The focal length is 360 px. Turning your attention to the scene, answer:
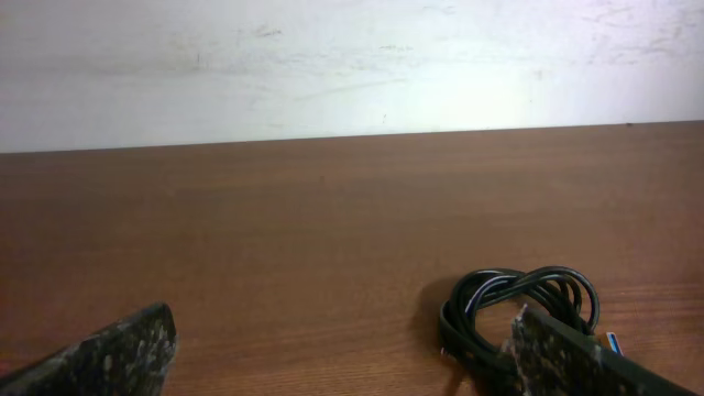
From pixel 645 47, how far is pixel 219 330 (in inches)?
30.56

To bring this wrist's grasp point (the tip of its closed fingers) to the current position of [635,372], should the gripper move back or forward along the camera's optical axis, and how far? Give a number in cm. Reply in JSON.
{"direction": "back", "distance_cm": 3.2}

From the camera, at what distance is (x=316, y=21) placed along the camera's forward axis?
0.530m

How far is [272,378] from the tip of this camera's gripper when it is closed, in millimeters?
199

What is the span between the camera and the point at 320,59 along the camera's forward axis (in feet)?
1.837

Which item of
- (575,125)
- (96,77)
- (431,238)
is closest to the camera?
(431,238)

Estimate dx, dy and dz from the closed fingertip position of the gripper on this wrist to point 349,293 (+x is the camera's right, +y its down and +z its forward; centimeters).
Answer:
(-0.2, 5.3, 23.3)

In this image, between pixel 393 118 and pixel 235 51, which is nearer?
pixel 235 51

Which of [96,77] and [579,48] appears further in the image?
[579,48]

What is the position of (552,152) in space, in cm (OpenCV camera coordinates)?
(32.4, -7.5, 57.6)

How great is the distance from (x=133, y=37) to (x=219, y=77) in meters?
0.126

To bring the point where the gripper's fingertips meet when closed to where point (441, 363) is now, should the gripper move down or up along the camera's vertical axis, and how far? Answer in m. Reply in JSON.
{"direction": "down", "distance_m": 0.091}

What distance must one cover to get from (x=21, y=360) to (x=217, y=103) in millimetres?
415

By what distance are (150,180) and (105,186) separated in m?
0.058

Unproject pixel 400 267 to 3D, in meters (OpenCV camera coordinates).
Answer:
(0.048, 0.069, 0.355)

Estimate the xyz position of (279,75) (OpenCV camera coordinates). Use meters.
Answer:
(-0.115, -0.196, 0.566)

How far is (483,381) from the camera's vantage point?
25.7 centimetres

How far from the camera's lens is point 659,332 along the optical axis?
29.1 centimetres

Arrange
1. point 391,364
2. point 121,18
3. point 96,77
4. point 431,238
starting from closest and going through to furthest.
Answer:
point 391,364, point 431,238, point 121,18, point 96,77

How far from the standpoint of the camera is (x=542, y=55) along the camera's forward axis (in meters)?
0.592

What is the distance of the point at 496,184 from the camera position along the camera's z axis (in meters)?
0.493

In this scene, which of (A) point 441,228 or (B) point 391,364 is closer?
(B) point 391,364

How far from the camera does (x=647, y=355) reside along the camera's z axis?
27.4 centimetres

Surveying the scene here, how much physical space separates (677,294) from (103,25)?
753mm

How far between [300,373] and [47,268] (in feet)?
0.945

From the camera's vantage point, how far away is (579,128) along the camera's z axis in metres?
0.662

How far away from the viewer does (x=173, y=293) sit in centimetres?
32.7
